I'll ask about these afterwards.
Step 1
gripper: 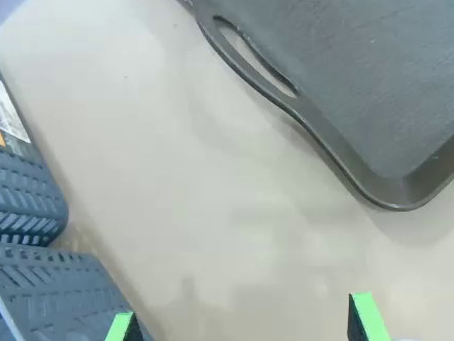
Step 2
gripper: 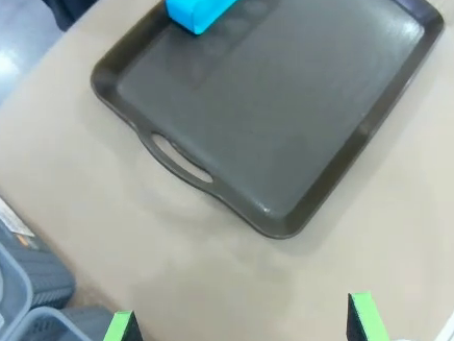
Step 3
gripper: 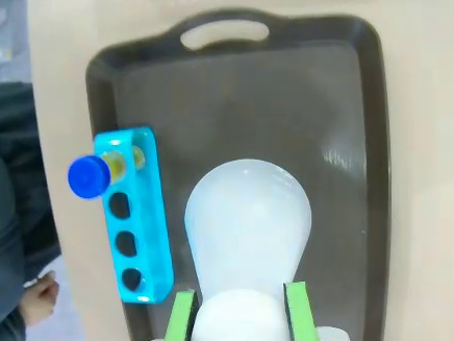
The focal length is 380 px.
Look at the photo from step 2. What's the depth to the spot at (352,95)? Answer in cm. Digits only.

42.7

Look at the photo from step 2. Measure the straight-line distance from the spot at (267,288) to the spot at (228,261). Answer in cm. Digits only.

5.0

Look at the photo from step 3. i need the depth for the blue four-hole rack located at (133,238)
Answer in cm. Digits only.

36.5

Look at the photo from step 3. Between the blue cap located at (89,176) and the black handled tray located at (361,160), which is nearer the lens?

blue cap

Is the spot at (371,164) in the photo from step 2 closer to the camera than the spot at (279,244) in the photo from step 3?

No.

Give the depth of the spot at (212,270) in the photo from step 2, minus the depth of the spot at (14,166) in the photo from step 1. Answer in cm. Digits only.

16.2

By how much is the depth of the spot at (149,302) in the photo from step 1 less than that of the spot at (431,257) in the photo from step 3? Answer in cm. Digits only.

11.0

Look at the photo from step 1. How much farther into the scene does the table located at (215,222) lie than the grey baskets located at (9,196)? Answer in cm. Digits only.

5.0

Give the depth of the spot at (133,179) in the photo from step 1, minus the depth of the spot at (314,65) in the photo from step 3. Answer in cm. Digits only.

-8.0

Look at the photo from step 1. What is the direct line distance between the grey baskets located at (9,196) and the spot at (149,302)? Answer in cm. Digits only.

12.0

